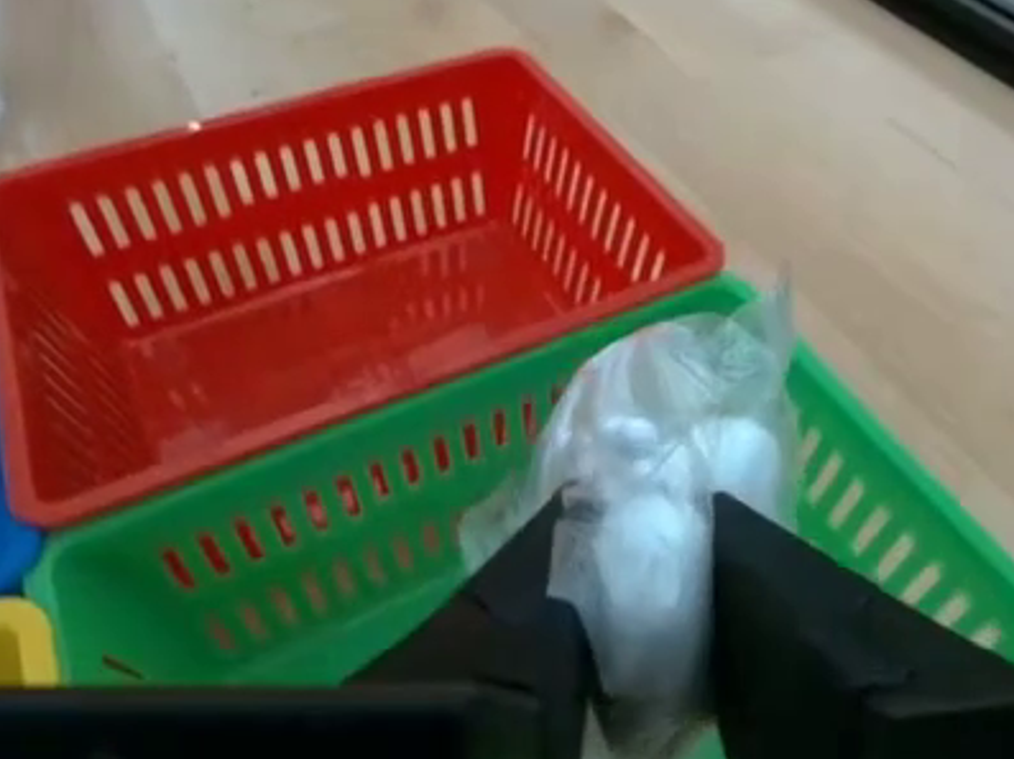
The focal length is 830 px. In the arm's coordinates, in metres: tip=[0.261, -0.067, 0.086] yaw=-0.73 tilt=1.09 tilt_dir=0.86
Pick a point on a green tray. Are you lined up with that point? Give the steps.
Green tray: pixel (254, 578)
Where the gripper would land if it went straight down: (635, 517)
Error right in the image ≈ -0.075 m
Error up in the image ≈ 0.024 m (measured parallel to the ground, though from here the point appears below the landing spot)
Image right, in the arm's axes = (cos(yaw), sin(yaw)) = (cos(-0.73), sin(-0.73)) = (0.745, -0.667)
Image up, in the arm's axes = (-sin(yaw), cos(yaw)) = (0.667, 0.745)
Move = error right × image right + error up × image up = -0.075 × (0.745, -0.667) + 0.024 × (0.667, 0.745) = (-0.040, 0.068) m
Goal = tip + move = (0.261, -0.067) + (-0.040, 0.068) = (0.221, 0.001) m
Length of the move = √((-0.040)² + 0.068²) = 0.079 m
Lined up (within 0.02 m)? 0.079 ≥ 0.02, so no
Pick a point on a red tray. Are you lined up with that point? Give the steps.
Red tray: pixel (254, 269)
Where the gripper would land if it went straight down: (635, 517)
Error right in the image ≈ -0.103 m
Error up in the image ≈ 0.128 m
Image right, in the arm's axes = (cos(yaw), sin(yaw)) = (cos(-0.73), sin(-0.73)) = (0.745, -0.667)
Image up, in the arm's axes = (-sin(yaw), cos(yaw)) = (0.667, 0.745)
Move = error right × image right + error up × image up = -0.103 × (0.745, -0.667) + 0.128 × (0.667, 0.745) = (0.009, 0.164) m
Goal = tip + move = (0.261, -0.067) + (0.009, 0.164) = (0.270, 0.097) m
Length of the move = √(0.009² + 0.164²) = 0.164 m
Lined up (within 0.02 m)? 0.164 ≥ 0.02, so no
